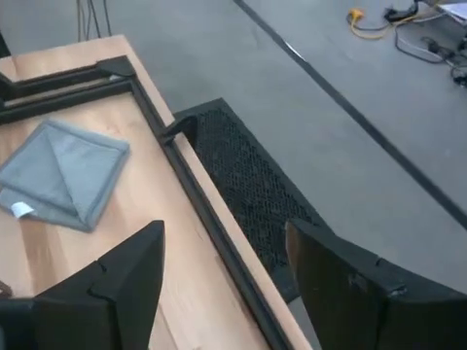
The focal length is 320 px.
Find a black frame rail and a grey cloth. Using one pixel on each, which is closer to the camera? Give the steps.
Black frame rail: at (113, 68), depth: about 58.8 cm
Grey cloth: at (56, 175), depth: about 45.6 cm
Compare the depths: 45.6 < 58.8
Answer: grey cloth
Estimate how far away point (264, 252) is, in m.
0.710
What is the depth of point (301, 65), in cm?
211.6
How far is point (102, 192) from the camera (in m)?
0.448
